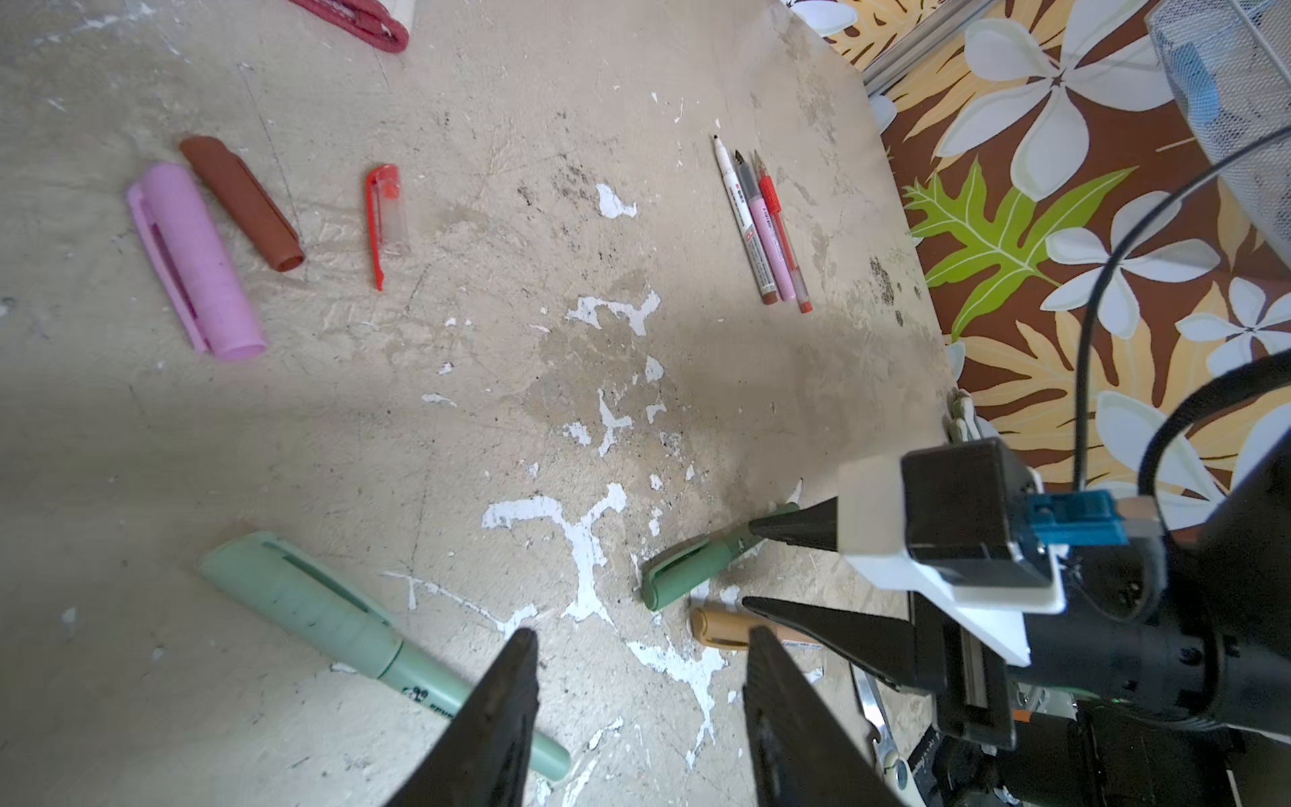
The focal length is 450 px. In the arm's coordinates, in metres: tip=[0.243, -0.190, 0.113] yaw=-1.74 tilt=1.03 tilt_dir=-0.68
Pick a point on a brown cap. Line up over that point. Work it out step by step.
Brown cap: at (222, 169)
Spot straight below the gripper: (472, 627)
Gap right in the image ≈ -0.104 m
Gap up in the image ≈ 0.131 m
Image right, in the arm's axes = (cos(yaw), sin(yaw)) = (cos(-1.74), sin(-1.74)) = (-0.168, -0.986)
Image up, in the arm's axes = (-sin(yaw), cos(yaw)) = (0.986, -0.168)
Move = gap right * image right + gap up * image up = -0.104 * (-0.168, -0.986) + 0.131 * (0.986, -0.168) = (0.147, 0.081) m
Goal = tip + move = (0.243, -0.190) + (0.147, 0.081) = (0.390, -0.109) m
Length of the move = sqrt(0.147^2 + 0.081^2) = 0.168 m
Already lined up (within 0.02 m)? 0.168 >= 0.02, so no
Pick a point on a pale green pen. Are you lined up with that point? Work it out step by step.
Pale green pen: at (257, 567)
Spot straight below the gripper: (472, 627)
Gap right in the image ≈ -0.067 m
Gap up in the image ≈ 0.018 m
Image right, in the arm's axes = (cos(yaw), sin(yaw)) = (cos(-1.74), sin(-1.74)) = (-0.168, -0.986)
Image up, in the arm's axes = (-sin(yaw), cos(yaw)) = (0.986, -0.168)
Move = gap right * image right + gap up * image up = -0.067 * (-0.168, -0.986) + 0.018 * (0.986, -0.168) = (0.029, 0.063) m
Goal = tip + move = (0.243, -0.190) + (0.029, 0.063) = (0.272, -0.127) m
Length of the move = sqrt(0.029^2 + 0.063^2) = 0.069 m
Lined up (within 0.02 m)? 0.069 >= 0.02, so no
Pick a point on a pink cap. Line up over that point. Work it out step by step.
Pink cap: at (172, 216)
Spot straight below the gripper: (472, 627)
Gap right in the image ≈ -0.110 m
Gap up in the image ≈ 0.110 m
Image right, in the arm's axes = (cos(yaw), sin(yaw)) = (cos(-1.74), sin(-1.74)) = (-0.168, -0.986)
Image up, in the arm's axes = (-sin(yaw), cos(yaw)) = (0.986, -0.168)
Move = gap right * image right + gap up * image up = -0.110 * (-0.168, -0.986) + 0.110 * (0.986, -0.168) = (0.127, 0.090) m
Goal = tip + move = (0.243, -0.190) + (0.127, 0.090) = (0.370, -0.100) m
Length of the move = sqrt(0.127^2 + 0.090^2) = 0.156 m
Already lined up (within 0.02 m)? 0.156 >= 0.02, so no
